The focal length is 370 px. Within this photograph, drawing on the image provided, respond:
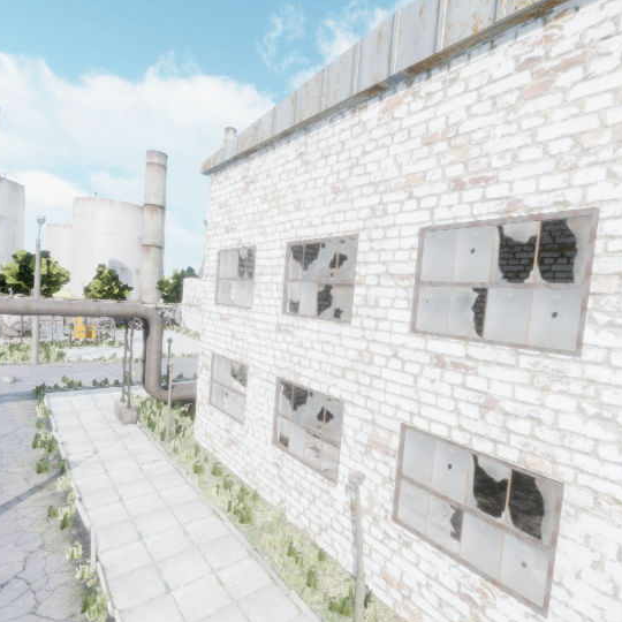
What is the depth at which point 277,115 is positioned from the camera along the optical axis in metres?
10.9

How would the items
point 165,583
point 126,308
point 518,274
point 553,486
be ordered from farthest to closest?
point 126,308
point 518,274
point 553,486
point 165,583

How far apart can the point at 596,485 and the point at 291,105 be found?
10.7m

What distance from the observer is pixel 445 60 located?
7.19 metres

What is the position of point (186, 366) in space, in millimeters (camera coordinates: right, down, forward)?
(-10114, 4536, 29459)

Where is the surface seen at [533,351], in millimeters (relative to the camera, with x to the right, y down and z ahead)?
(3462, 641, 5793)

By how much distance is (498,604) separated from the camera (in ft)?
19.7

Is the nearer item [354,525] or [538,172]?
[538,172]

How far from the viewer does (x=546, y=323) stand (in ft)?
45.7

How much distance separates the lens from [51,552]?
8.26m

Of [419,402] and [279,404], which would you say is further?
[279,404]

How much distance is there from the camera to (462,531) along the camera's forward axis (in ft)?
32.3

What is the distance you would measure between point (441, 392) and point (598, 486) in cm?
254

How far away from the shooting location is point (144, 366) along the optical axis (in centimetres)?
1772

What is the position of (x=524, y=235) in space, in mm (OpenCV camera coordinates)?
(8323, -2927, 14656)

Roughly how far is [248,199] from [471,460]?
1310 cm

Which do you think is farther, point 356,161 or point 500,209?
point 356,161

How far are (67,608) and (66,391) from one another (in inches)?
647

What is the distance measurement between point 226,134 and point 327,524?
210ft

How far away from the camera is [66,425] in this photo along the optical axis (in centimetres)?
1562

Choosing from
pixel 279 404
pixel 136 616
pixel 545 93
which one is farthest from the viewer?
pixel 279 404

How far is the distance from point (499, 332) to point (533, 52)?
11.2 metres

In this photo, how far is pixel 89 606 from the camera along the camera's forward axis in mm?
6853
